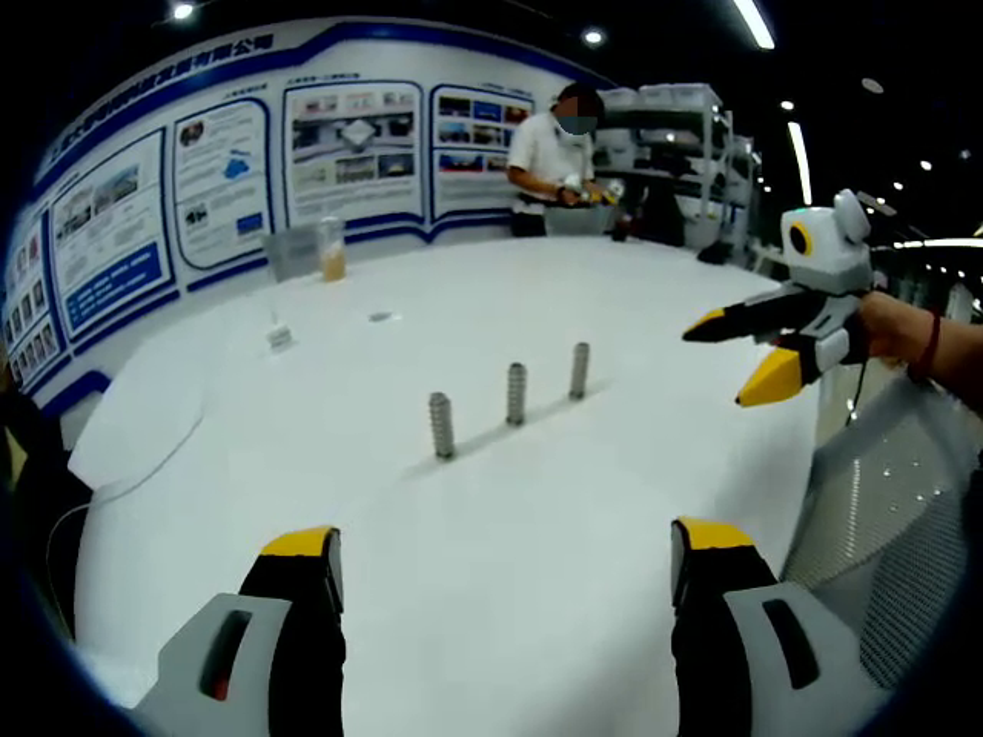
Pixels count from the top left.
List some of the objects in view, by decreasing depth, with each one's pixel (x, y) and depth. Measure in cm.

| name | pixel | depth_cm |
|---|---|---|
| plastic storage bin | [616, 149] | 208.9 |
| clear plastic container | [330, 231] | 70.8 |
| small white object | [278, 337] | 39.6 |
| metal spring | [581, 360] | 30.4 |
| metal spring | [516, 372] | 26.1 |
| metal spring | [440, 406] | 22.4 |

